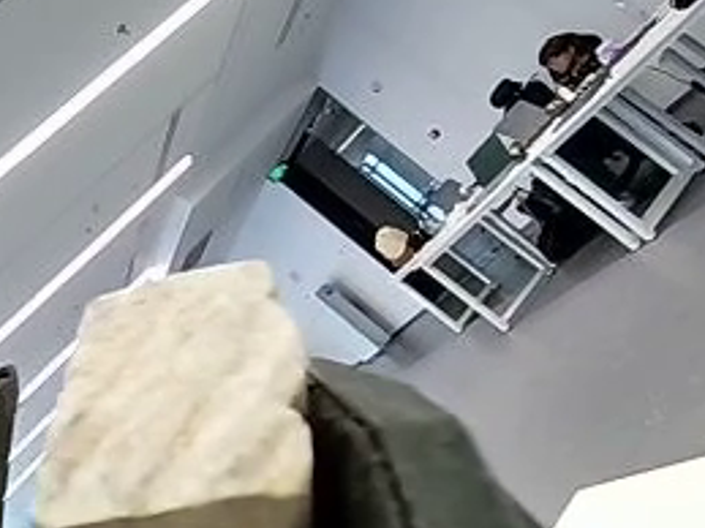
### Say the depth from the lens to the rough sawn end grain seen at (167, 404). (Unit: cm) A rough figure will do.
8

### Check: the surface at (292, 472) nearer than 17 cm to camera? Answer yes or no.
Yes.

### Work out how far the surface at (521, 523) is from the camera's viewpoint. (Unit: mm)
69

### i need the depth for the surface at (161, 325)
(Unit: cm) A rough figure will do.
10

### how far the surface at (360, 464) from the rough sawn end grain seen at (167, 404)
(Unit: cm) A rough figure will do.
2

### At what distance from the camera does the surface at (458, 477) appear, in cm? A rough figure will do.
7

